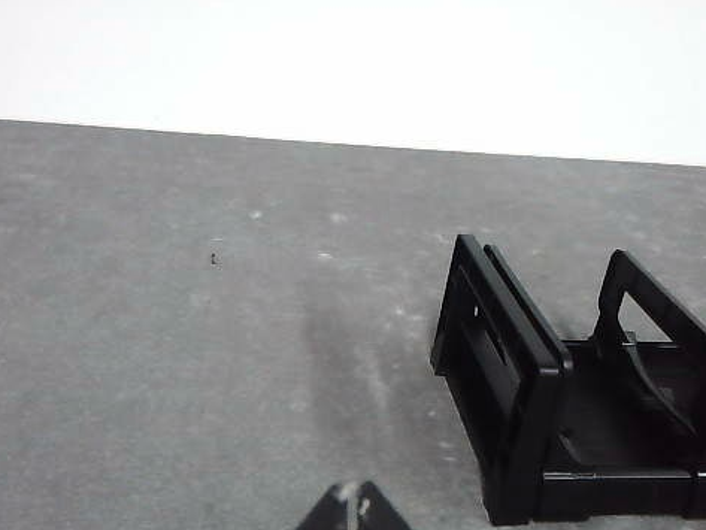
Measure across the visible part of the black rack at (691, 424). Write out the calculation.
True size ≈ 12.8 cm
Opposite edges: (625, 253), (625, 512)
Size in the image = 512 − 253 = 259 px
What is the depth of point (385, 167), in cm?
65.8
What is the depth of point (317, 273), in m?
0.46
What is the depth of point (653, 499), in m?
0.29
